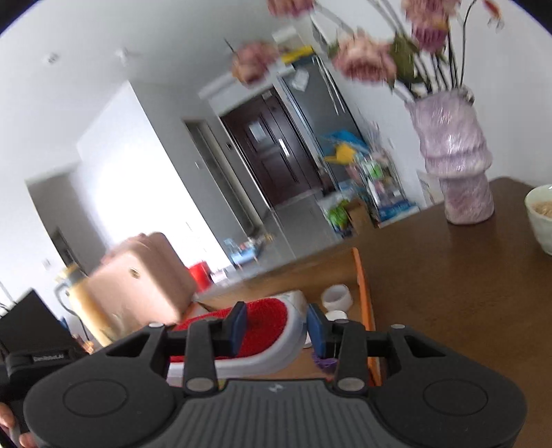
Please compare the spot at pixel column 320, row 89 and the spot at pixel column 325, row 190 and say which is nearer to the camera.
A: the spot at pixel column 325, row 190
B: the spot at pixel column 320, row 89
B
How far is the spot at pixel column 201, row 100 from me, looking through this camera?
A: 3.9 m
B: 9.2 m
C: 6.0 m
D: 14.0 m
A
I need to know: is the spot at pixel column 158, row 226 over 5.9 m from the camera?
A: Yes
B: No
B
